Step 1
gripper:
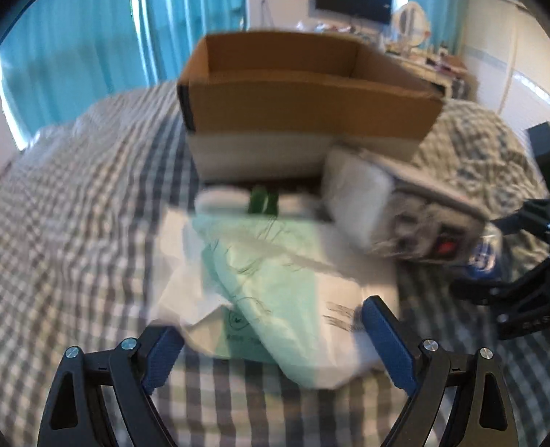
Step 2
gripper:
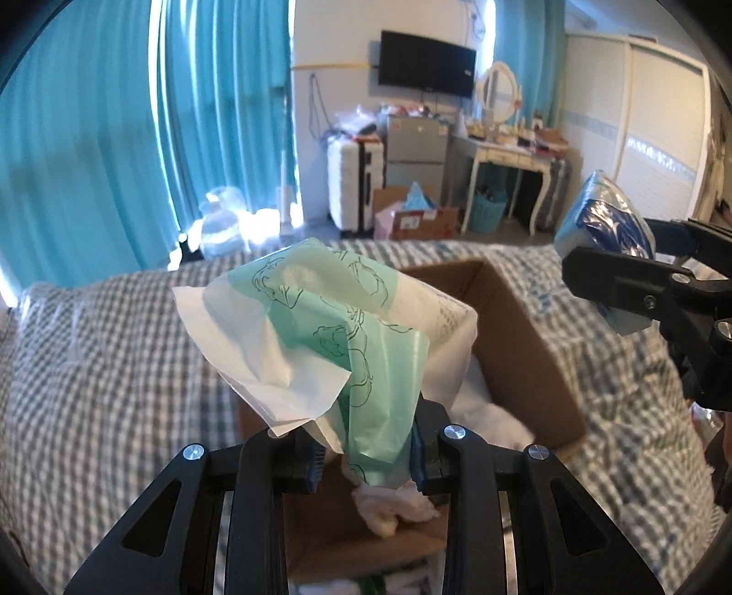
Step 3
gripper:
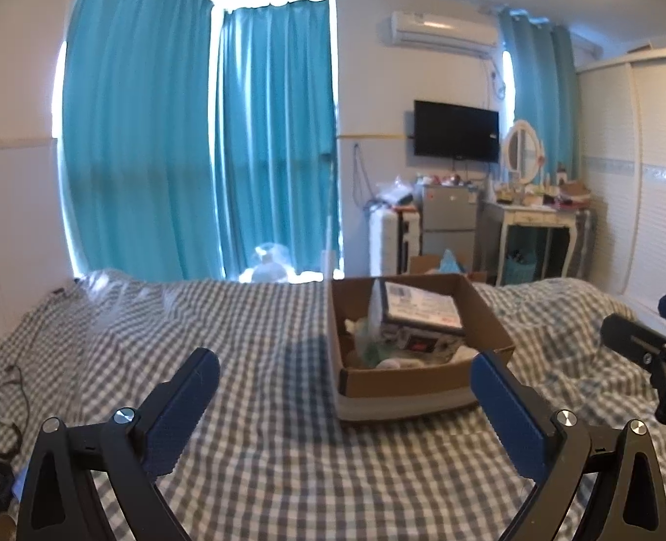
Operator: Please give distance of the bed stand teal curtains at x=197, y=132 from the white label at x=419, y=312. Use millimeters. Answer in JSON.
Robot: {"value_mm": 1894}
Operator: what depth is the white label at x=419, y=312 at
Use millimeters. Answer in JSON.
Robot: {"value_mm": 338}
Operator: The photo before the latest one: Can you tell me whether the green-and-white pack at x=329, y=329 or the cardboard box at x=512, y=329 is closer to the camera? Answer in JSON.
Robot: {"value": "green-and-white pack"}
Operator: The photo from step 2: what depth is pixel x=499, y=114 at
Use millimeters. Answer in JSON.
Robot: {"value_mm": 1491}
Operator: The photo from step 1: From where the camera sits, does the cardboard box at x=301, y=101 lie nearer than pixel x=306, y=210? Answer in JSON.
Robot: {"value": true}
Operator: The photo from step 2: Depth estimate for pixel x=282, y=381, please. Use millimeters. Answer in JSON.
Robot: {"value_mm": 73}
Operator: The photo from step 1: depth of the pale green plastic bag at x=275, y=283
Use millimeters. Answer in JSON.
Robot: {"value_mm": 93}
